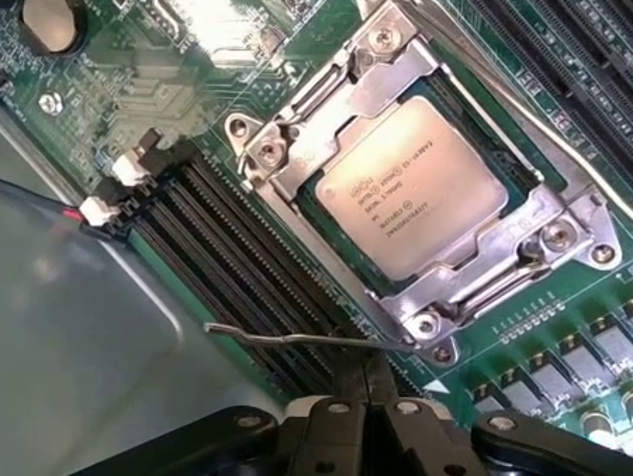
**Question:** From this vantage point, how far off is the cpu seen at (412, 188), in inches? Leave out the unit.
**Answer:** 6.0

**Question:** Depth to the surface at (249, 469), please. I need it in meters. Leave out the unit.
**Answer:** 0.101

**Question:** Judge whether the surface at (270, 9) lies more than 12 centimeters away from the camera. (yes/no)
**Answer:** Yes

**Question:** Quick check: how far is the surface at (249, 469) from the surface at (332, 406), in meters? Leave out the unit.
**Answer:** 0.023

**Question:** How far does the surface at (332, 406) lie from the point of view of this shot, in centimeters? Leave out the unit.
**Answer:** 11.6

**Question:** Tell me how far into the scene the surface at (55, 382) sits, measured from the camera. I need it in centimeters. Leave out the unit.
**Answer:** 15.3

